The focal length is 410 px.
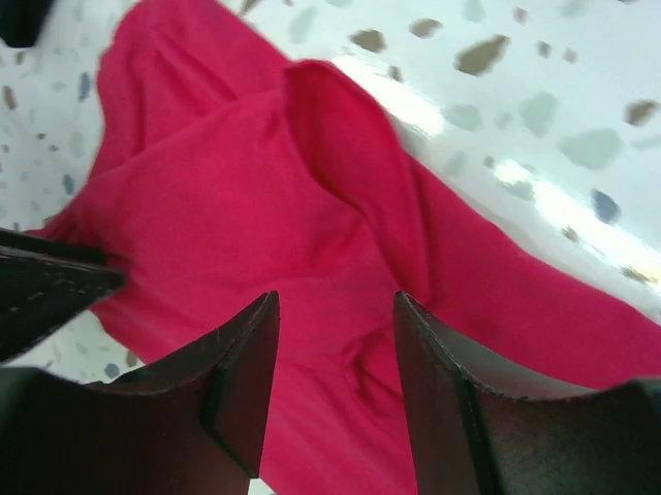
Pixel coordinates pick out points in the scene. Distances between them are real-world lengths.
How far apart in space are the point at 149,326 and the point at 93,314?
0.061 metres

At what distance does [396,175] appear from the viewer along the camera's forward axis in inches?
8.13

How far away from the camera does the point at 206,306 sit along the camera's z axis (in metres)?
0.253

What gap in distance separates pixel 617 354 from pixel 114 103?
0.318 m

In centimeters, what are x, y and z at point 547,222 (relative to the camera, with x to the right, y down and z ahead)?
(10.0, -1.5, 19.2)

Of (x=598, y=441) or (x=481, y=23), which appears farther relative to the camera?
(x=481, y=23)

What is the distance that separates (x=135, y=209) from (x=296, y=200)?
11.6 centimetres

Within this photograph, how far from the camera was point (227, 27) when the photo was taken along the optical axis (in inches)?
9.17

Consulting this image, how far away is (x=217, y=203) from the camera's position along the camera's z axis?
0.794ft

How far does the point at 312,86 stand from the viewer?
216 millimetres

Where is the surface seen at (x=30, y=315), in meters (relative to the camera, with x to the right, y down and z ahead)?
(-0.172, 0.034, 0.223)

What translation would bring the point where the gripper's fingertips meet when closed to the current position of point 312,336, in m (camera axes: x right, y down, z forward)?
(-0.013, 0.028, 0.078)

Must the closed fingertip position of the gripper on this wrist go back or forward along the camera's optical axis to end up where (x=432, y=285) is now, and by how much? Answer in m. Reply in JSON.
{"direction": "forward", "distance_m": 0.058}

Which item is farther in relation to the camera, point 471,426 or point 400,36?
point 400,36

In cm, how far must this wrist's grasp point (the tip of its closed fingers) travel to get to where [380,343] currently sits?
8.1

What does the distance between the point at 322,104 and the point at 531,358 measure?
0.547 feet

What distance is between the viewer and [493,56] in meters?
0.193

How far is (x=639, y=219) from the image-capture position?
0.179 meters

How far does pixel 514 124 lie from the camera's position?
7.59 inches

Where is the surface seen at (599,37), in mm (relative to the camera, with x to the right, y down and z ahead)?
(115, -95, 177)

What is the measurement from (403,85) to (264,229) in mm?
108

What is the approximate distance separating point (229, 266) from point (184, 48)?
0.435 ft

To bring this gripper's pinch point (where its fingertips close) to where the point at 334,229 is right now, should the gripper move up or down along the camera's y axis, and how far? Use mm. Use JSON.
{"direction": "up", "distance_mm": 31}

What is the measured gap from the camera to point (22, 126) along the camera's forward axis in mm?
318

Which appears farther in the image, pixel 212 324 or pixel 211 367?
pixel 212 324

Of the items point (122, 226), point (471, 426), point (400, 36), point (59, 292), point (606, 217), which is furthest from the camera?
point (122, 226)

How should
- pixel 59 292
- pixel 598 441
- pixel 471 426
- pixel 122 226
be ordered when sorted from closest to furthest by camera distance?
pixel 598 441, pixel 471 426, pixel 59 292, pixel 122 226
